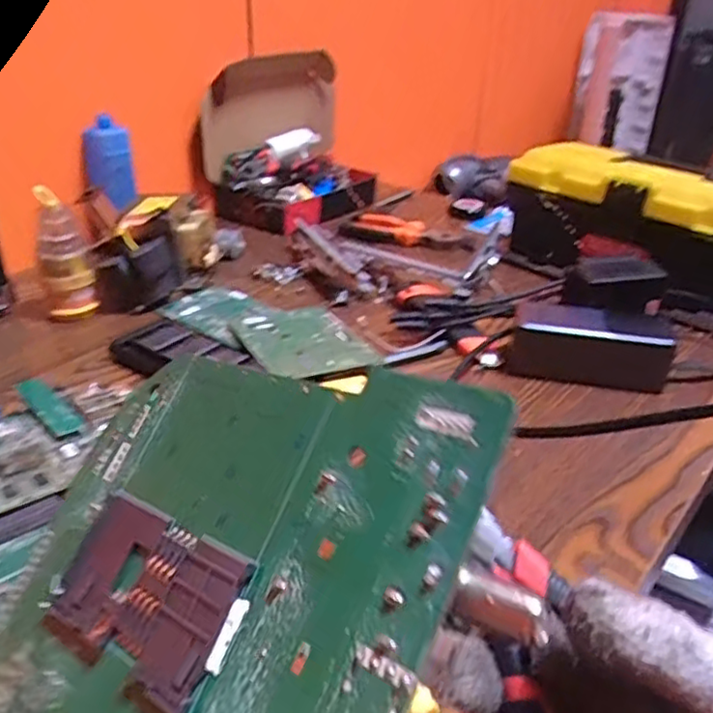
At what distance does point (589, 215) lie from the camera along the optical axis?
26.29 inches

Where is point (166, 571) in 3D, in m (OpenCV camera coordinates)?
(-0.041, 0.047, 0.145)

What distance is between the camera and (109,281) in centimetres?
64.2

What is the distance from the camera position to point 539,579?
245 mm

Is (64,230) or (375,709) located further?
(64,230)

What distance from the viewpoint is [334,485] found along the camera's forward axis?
5.30 inches

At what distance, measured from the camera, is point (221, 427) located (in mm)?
162

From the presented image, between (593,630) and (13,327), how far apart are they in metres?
0.576

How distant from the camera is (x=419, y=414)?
13.1 centimetres

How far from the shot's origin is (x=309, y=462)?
0.141m

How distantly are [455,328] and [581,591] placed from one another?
0.404m

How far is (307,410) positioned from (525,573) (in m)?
0.141

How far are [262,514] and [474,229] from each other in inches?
29.86

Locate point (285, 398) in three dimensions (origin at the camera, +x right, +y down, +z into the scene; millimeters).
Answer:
(-16, 10, 154)

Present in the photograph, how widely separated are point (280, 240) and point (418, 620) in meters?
0.736

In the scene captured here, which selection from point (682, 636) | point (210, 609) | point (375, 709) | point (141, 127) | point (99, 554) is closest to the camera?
point (375, 709)

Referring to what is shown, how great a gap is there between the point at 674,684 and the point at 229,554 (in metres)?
0.151

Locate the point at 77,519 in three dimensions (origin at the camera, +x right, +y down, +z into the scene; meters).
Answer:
(-0.073, 0.042, 0.173)

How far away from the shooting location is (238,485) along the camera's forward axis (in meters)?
0.149

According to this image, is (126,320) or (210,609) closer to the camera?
(210,609)

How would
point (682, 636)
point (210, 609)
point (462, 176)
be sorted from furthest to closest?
point (462, 176) > point (682, 636) > point (210, 609)

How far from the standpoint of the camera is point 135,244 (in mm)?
631

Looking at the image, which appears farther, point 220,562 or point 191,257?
point 191,257
